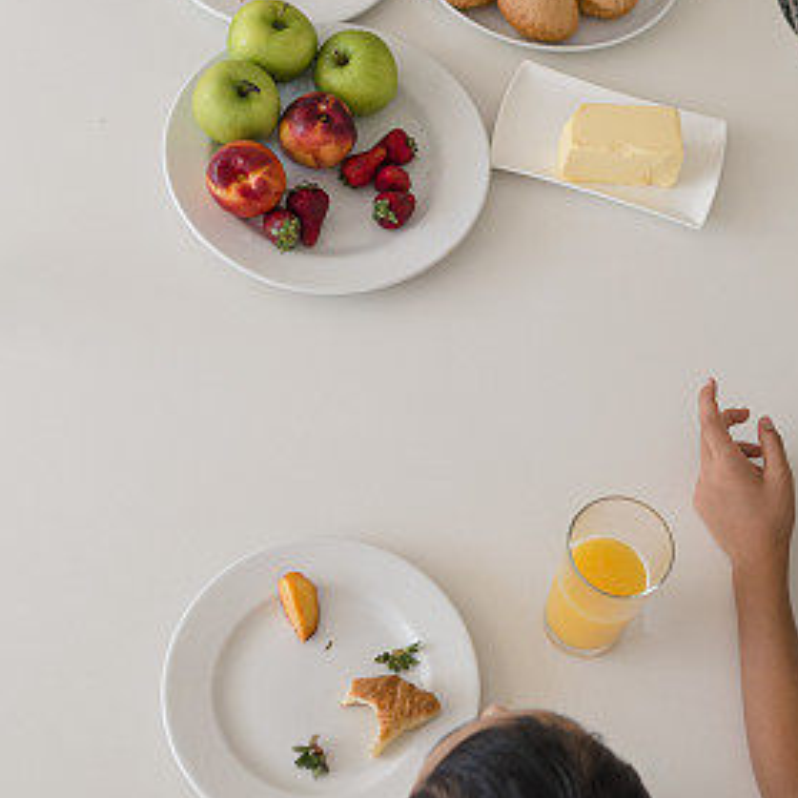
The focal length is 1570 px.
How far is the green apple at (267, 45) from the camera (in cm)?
144.4
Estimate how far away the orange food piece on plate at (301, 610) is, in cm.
122.9
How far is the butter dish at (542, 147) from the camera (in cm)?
151.8
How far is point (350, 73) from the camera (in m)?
1.453
